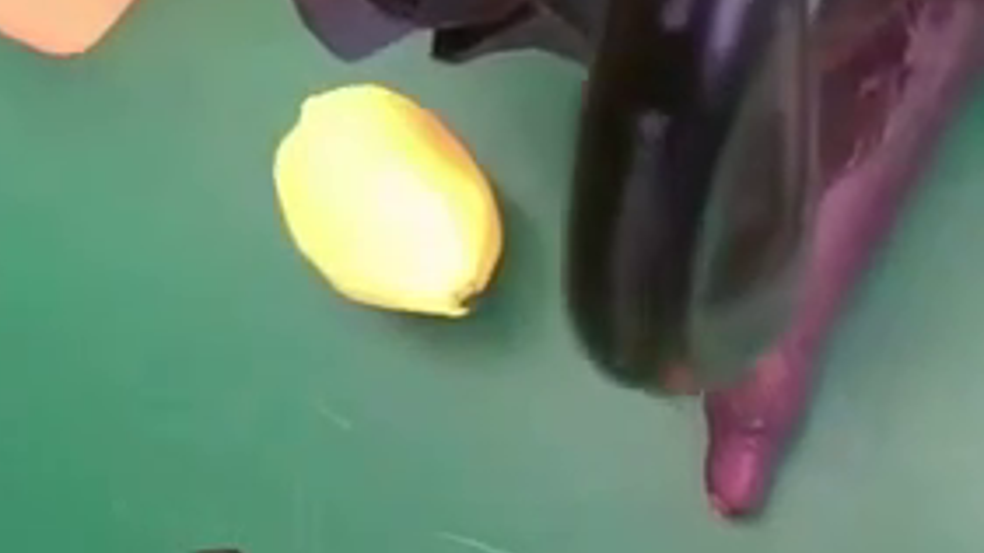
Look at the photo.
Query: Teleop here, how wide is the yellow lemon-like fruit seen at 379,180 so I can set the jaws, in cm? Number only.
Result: 6.3
